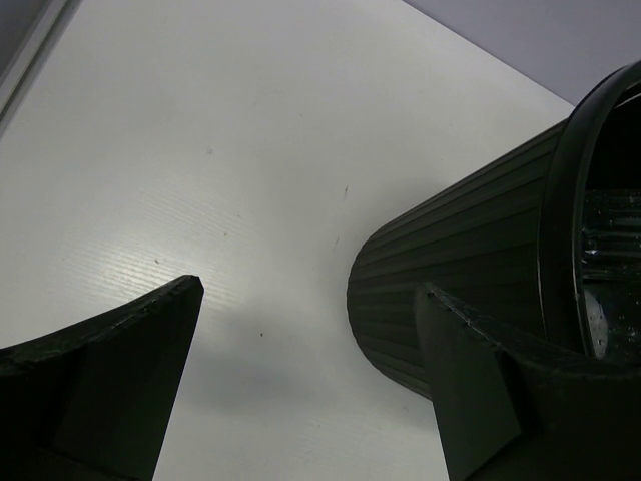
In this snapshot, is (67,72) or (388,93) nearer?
(67,72)

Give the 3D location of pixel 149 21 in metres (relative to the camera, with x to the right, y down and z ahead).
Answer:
(-0.163, -0.213, 0.372)

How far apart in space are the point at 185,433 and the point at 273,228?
0.639 feet

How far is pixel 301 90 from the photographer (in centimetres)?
41.4

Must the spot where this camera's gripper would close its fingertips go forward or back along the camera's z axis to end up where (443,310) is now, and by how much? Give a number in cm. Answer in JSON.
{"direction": "back", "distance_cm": 3.7}

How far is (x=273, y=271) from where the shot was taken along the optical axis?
376 millimetres

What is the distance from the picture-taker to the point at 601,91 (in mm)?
166

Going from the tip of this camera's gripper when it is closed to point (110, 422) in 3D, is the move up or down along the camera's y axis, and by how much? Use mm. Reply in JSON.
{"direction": "down", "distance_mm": 24}

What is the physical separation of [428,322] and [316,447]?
290mm

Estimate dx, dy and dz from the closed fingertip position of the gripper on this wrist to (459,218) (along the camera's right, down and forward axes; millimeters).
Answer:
(87, -31, 80)

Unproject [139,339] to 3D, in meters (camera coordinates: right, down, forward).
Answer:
(-0.047, 0.025, 0.103)

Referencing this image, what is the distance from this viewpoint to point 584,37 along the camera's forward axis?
45.7cm

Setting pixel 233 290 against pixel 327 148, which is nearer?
pixel 233 290

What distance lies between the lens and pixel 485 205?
0.684 ft

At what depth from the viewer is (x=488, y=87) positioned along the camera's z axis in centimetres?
50.3

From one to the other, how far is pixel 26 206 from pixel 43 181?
24 mm

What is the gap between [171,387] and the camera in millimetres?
125

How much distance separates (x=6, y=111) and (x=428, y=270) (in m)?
0.359

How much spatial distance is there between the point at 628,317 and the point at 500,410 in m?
0.286

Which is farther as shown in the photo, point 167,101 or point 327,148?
point 327,148

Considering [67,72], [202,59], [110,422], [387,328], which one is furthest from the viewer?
[202,59]

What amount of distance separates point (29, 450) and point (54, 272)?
0.980ft

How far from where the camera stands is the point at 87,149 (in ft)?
1.108

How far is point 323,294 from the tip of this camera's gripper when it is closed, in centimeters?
24.1

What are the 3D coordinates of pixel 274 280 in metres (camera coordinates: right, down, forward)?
(-0.043, 0.034, 0.375)

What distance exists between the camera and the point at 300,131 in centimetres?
40.7

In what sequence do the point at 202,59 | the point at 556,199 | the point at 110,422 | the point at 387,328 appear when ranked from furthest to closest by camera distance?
the point at 202,59
the point at 387,328
the point at 556,199
the point at 110,422
